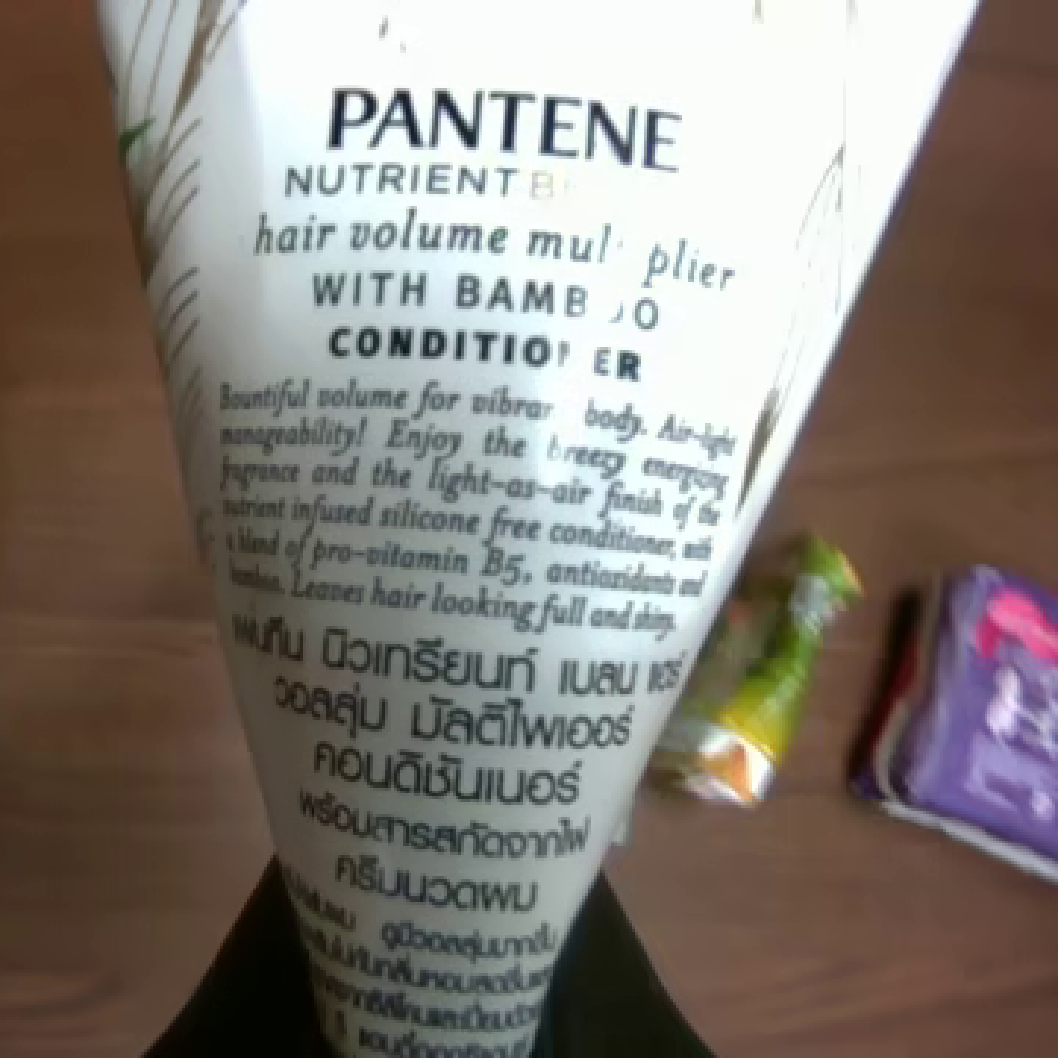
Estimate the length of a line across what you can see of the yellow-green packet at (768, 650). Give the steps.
True size ≈ 13.4 cm
Opposite edges: (699, 794), (820, 542)
Apparent size = √((820 − 699)² + (794 − 542)²) = 280 px
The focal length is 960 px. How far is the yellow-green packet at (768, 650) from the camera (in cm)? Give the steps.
Depth = focal length × true size / apparent size = 960 × 13.4 / 280 = 45.9 cm
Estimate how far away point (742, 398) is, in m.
0.074
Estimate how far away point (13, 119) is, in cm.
51.6
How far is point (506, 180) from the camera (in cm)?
6.5
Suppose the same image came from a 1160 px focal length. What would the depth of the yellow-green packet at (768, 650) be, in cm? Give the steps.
Depth = focal length × true size / apparent size = 1160 × 13.4 / 280 = 55.5 cm
